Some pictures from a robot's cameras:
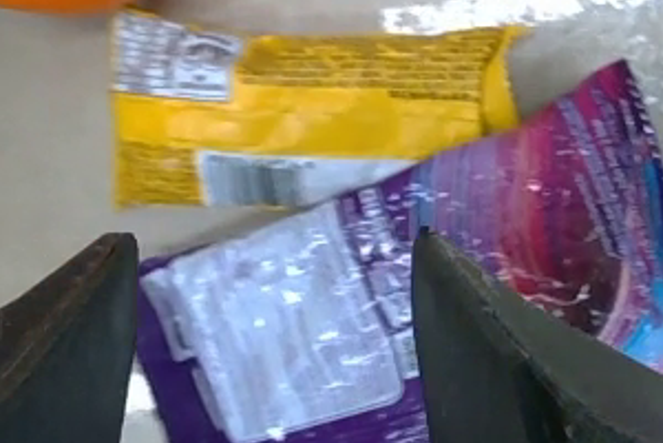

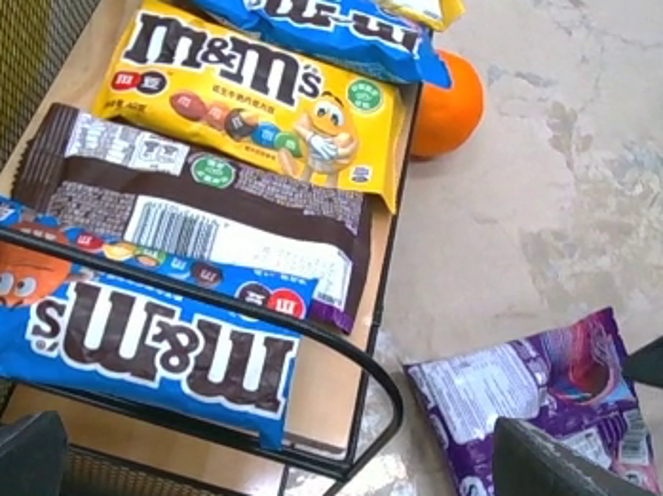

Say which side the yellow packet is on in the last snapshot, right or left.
Left
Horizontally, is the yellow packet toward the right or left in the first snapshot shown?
Left
